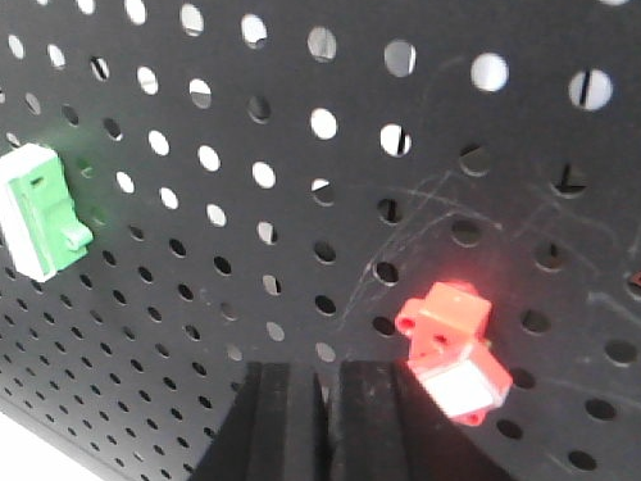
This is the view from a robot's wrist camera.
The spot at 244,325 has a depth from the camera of 7.5 inches.
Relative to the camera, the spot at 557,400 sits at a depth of 5.8 inches.
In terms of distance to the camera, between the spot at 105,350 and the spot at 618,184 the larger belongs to the spot at 105,350.
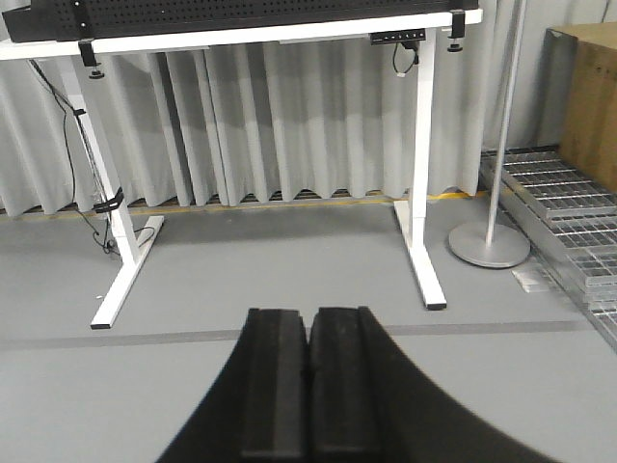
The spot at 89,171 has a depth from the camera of 81.6 inches.
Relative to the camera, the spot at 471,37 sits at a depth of 69.6 inches.
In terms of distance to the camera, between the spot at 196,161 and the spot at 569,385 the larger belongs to the spot at 196,161.
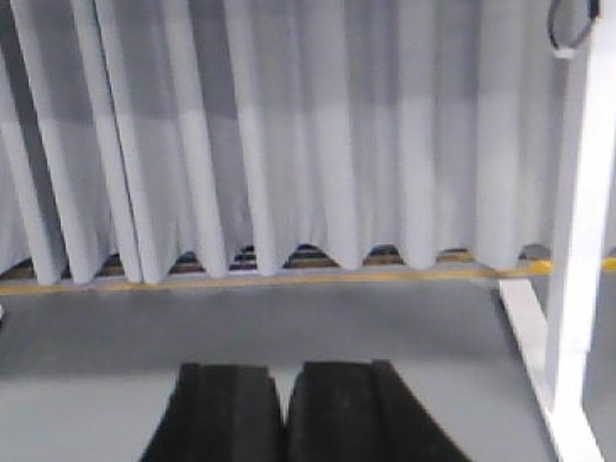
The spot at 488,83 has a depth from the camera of 59.8 inches.
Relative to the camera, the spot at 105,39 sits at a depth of 57.2 inches.
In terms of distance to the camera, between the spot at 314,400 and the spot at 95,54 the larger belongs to the spot at 95,54.
